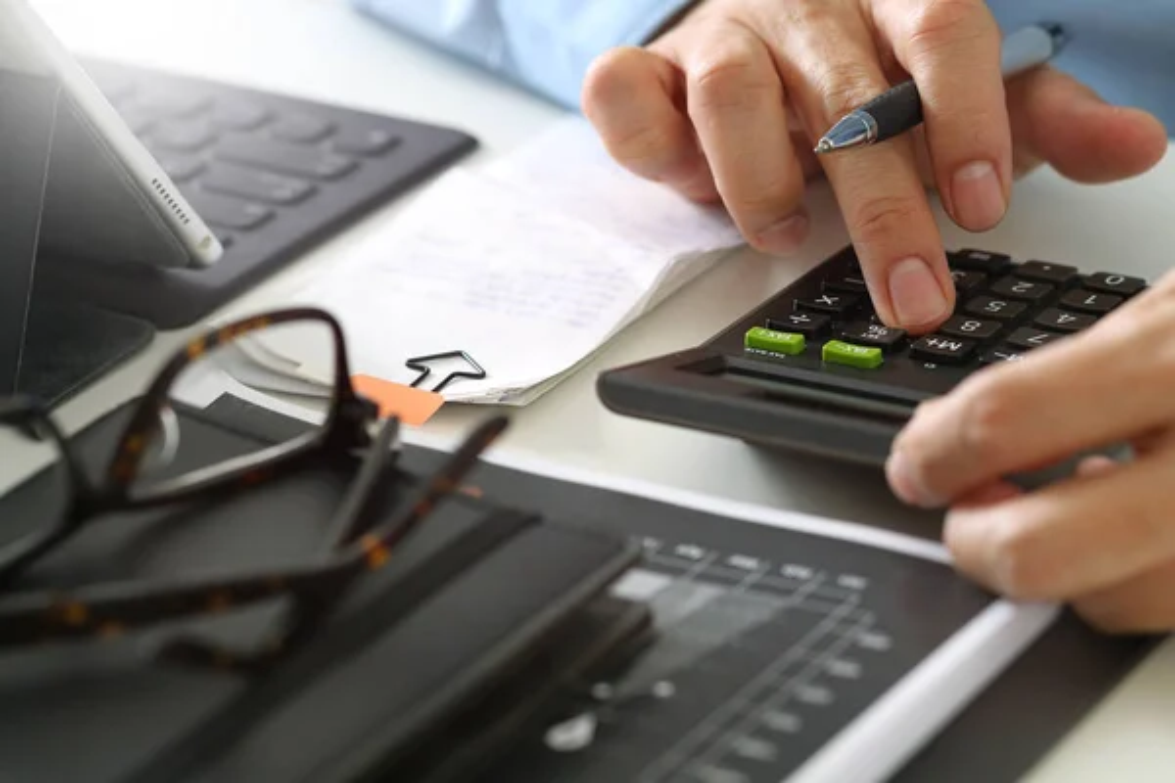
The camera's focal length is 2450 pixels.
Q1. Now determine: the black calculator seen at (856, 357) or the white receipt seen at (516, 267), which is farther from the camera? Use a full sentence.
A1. Of the black calculator seen at (856, 357) and the white receipt seen at (516, 267), the one farther from the camera is the white receipt.

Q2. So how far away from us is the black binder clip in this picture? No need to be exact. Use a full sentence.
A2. The black binder clip is at a depth of 58 cm.

